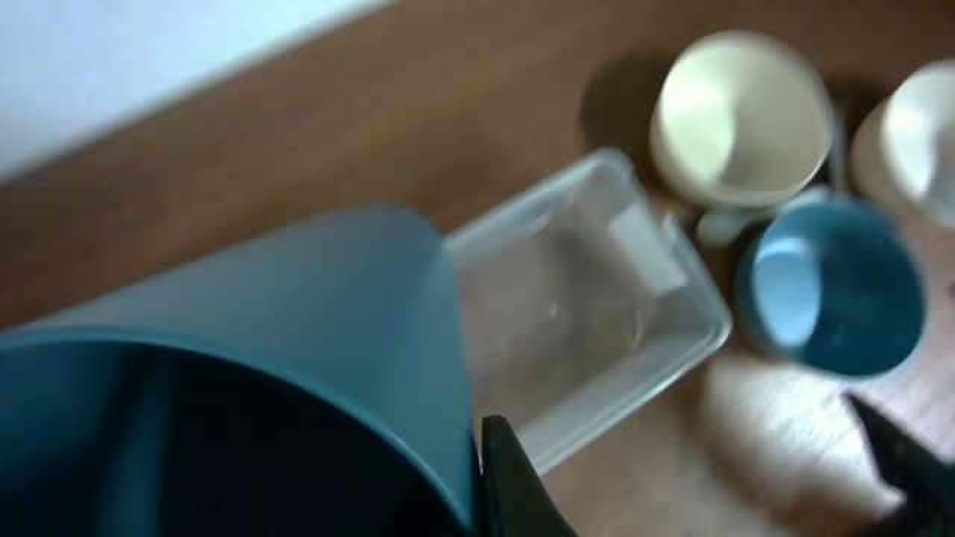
(1) What are the coordinates, in millimeters, of the blue cup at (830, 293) in a camera-centered frame with axes x forward, y left, z up?
Solution: [498, -364, -24]
